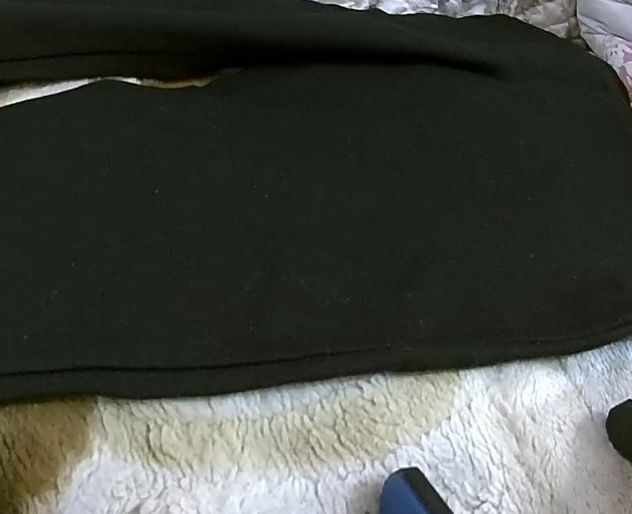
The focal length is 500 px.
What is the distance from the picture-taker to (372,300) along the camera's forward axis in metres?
0.15

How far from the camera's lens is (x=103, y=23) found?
23.4 cm

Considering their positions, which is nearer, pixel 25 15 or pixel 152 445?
pixel 152 445

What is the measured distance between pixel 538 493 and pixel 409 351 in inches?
2.19

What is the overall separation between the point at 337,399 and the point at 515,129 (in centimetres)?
20.0

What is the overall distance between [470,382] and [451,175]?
0.319 ft

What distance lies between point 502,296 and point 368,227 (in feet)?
0.17

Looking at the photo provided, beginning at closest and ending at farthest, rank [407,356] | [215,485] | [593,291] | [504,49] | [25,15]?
[215,485] → [407,356] → [593,291] → [25,15] → [504,49]

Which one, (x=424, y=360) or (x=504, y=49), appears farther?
(x=504, y=49)

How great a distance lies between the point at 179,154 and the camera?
18.7 cm

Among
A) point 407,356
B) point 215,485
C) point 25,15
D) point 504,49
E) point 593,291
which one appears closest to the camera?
point 215,485

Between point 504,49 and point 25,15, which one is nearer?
point 25,15

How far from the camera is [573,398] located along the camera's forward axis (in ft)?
0.48

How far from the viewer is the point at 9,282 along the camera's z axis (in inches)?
4.94

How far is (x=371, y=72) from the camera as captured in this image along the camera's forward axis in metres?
0.27

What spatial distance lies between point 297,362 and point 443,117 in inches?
6.64

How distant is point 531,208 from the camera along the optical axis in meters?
0.21

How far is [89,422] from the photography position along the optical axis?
4.16 inches

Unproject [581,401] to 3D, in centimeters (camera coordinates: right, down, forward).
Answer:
(9.3, 4.3, 14.8)

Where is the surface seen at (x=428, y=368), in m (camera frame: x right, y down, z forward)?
(0.033, 0.030, 0.139)

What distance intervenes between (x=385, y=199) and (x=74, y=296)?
11.4 cm

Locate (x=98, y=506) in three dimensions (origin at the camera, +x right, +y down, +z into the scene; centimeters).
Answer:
(-4.6, 5.4, 9.2)

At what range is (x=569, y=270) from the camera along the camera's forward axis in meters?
0.18
